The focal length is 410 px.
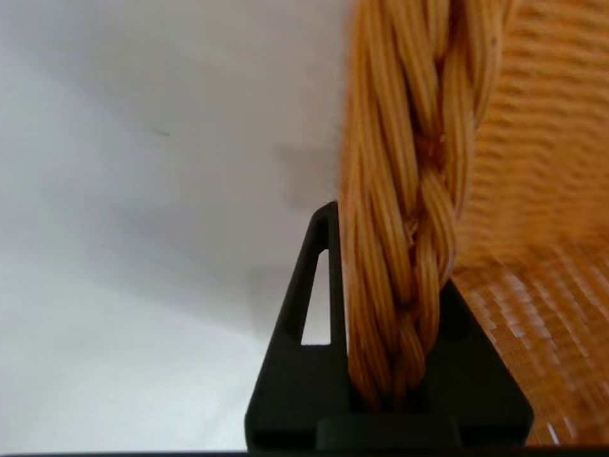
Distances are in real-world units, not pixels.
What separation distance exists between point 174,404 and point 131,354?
4.4 centimetres

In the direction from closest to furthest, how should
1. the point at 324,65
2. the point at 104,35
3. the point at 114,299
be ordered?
the point at 104,35
the point at 324,65
the point at 114,299

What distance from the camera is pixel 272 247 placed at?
0.583 ft

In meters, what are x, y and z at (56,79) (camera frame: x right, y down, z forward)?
(-0.071, -0.043, 0.123)

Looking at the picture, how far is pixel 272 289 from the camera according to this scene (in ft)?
0.626

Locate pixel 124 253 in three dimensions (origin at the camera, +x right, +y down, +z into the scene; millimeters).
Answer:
(-68, 10, 159)

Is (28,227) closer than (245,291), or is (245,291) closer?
(28,227)

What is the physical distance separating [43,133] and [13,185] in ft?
0.067

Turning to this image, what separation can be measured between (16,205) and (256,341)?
11.6 cm

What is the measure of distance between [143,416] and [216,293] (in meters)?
0.084

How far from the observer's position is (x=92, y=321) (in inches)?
6.75

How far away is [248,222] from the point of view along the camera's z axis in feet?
0.552

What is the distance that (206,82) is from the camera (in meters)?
0.135

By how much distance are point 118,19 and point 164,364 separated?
0.145m

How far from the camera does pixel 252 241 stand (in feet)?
0.570

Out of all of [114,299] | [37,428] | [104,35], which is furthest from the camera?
[37,428]

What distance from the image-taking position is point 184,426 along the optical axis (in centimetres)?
22.5

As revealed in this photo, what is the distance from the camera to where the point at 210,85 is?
136 millimetres

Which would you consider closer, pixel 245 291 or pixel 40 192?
pixel 40 192

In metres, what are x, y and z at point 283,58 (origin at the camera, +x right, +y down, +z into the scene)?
(-0.007, -0.057, 0.137)

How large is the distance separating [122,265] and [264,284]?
0.059 m

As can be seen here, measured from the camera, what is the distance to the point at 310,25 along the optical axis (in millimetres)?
134

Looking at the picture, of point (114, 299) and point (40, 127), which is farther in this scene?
point (114, 299)
